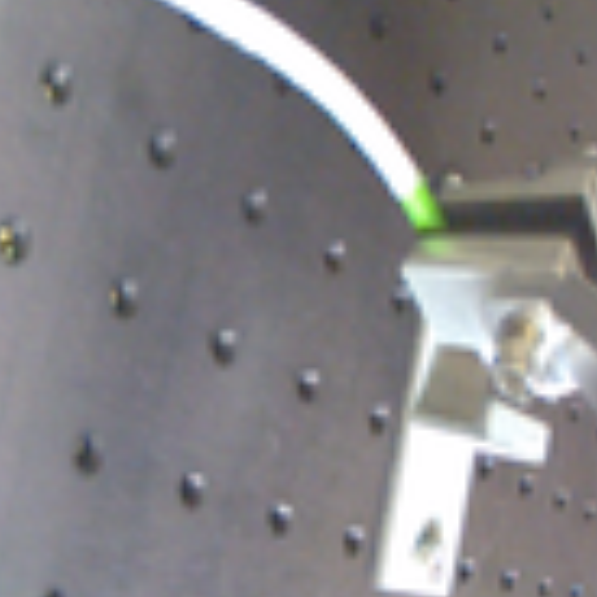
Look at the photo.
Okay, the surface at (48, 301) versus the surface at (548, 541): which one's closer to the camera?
The surface at (48, 301).
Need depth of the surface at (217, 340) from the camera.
About 5.8 in.
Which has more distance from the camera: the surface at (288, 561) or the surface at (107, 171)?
The surface at (288, 561).
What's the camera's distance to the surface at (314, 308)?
About 6.5 in.
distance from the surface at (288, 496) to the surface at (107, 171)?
About 2.8 in.
